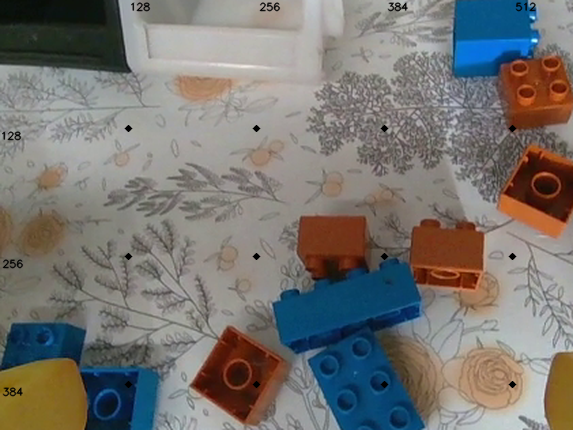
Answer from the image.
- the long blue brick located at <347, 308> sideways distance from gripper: right: 1.7 centimetres
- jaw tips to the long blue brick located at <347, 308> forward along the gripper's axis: 11.7 centimetres
